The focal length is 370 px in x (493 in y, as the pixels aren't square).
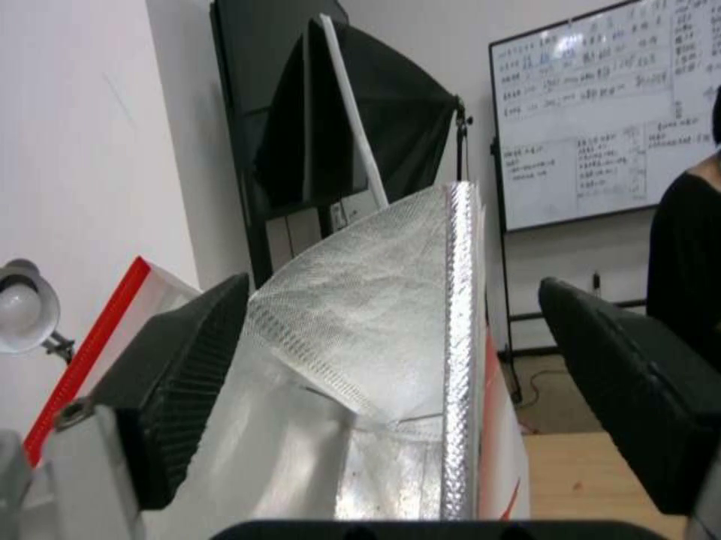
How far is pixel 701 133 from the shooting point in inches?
76.76

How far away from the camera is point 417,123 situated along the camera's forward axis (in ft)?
4.03

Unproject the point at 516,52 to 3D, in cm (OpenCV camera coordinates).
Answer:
(88.9, -95.3, 210.1)

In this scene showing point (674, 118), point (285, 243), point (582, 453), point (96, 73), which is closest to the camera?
point (582, 453)

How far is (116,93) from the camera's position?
0.77m

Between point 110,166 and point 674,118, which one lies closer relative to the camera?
point 110,166

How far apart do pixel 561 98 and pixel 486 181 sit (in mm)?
555

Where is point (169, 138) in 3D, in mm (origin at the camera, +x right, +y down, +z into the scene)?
(-411, -210, 764)

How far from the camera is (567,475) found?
588 millimetres

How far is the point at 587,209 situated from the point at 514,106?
63.3 cm

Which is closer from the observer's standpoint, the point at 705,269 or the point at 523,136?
the point at 705,269

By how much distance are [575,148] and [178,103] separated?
2.11 meters

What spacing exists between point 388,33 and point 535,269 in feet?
5.19

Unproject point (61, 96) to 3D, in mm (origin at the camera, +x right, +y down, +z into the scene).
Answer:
(-676, -292, 800)

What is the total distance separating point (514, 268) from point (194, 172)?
90.35 inches

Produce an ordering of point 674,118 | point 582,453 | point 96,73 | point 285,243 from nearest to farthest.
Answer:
1. point 582,453
2. point 96,73
3. point 285,243
4. point 674,118

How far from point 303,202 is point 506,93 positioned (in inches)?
64.39

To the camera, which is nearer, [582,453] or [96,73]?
[582,453]

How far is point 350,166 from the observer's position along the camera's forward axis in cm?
125.8

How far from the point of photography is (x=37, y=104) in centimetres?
81.7

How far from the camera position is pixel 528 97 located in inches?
83.51

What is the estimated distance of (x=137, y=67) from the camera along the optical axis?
2.419 ft

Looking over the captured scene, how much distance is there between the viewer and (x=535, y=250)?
2536 millimetres
